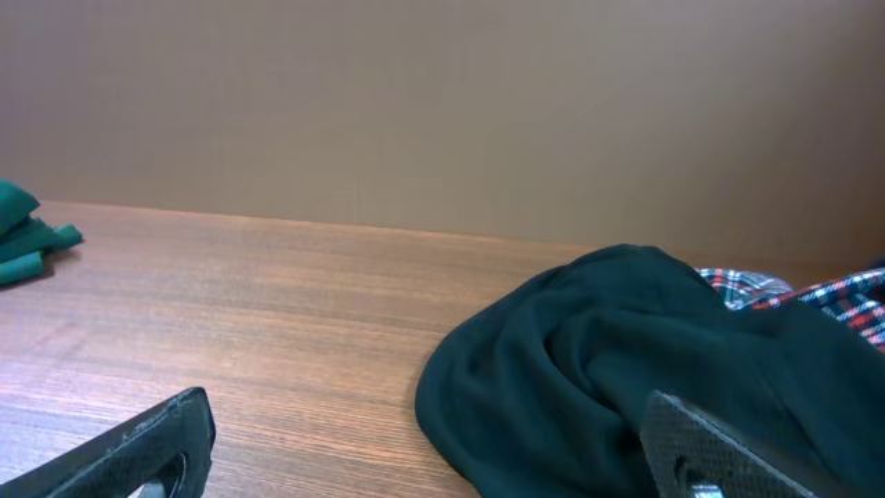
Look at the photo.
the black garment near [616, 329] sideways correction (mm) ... right: 110
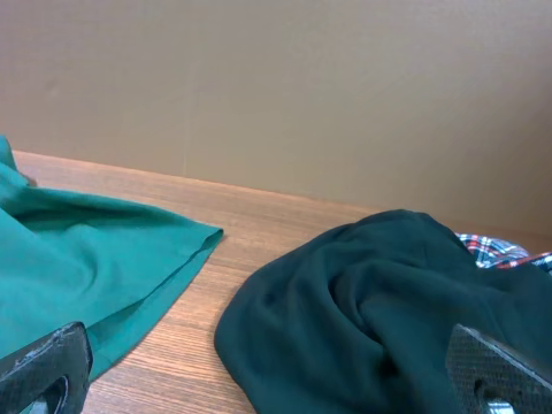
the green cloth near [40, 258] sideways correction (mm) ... left: 240
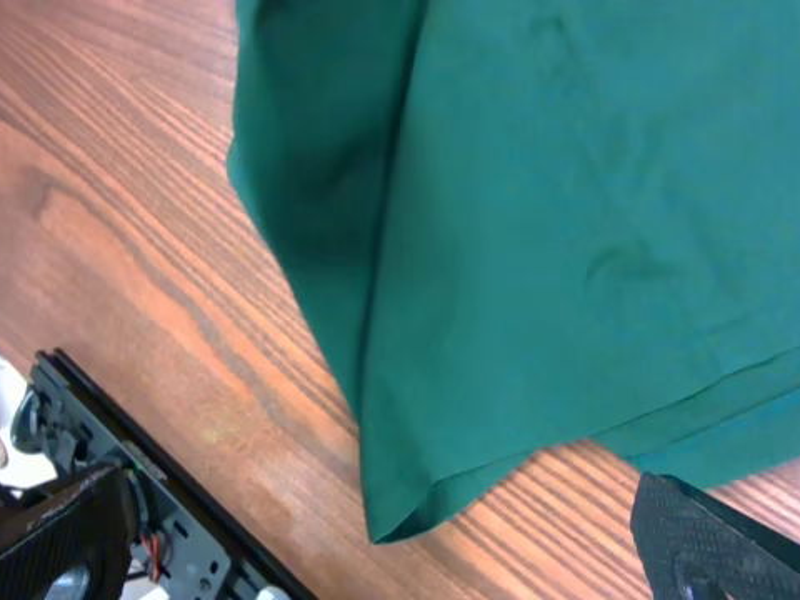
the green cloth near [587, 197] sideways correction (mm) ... right: 84
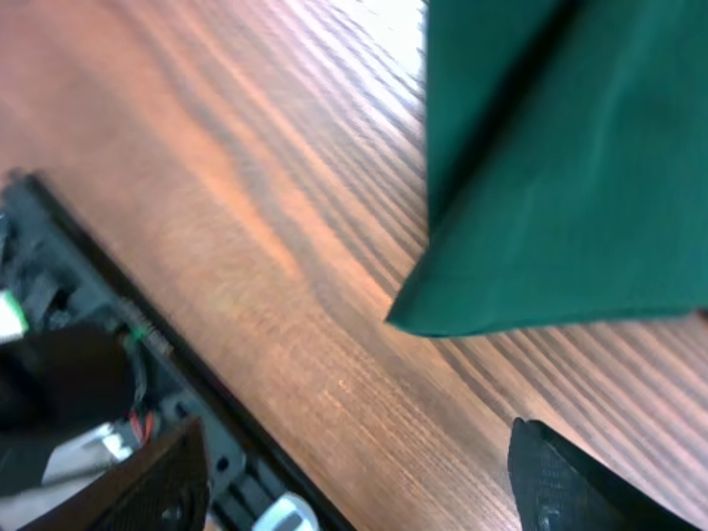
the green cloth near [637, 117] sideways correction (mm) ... right: 104
